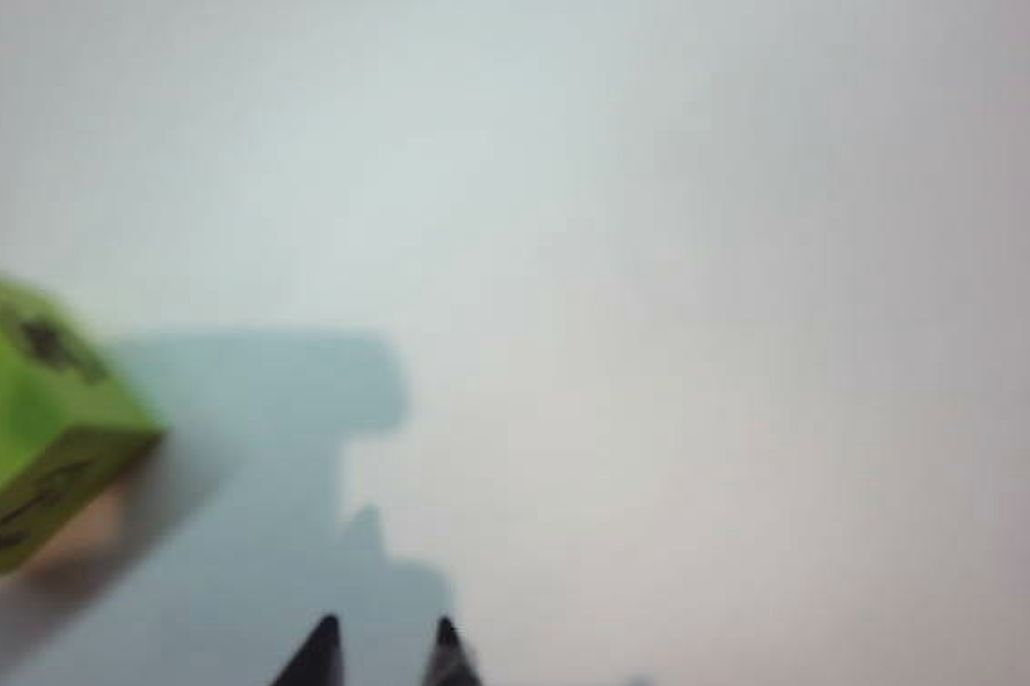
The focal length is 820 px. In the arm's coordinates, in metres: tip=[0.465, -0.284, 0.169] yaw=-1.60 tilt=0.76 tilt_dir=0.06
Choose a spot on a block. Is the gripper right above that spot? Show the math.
Block: pixel (6, 422)
Where the gripper would land: (464, 585)
Error right in the picture ≈ -0.092 m
Error up in the picture ≈ 0.033 m
Picture right, in the arm's axes = (cos(yaw), sin(yaw)) = (cos(-1.60), sin(-1.60)) = (-0.029, -1.000)
Picture up, in the arm's axes = (-sin(yaw), cos(yaw)) = (1.000, -0.029)
Move = error right · picture right + error up · picture up = -0.092 · (-0.029, -1.000) + 0.033 · (1.000, -0.029) = (0.036, 0.091) m
Goal = tip + move = (0.465, -0.284) + (0.036, 0.091) = (0.501, -0.193) m
Distance to move = √(0.036² + 0.091²) = 0.098 m
Lined up (within 0.02 m)? 0.098 ≥ 0.02, so no
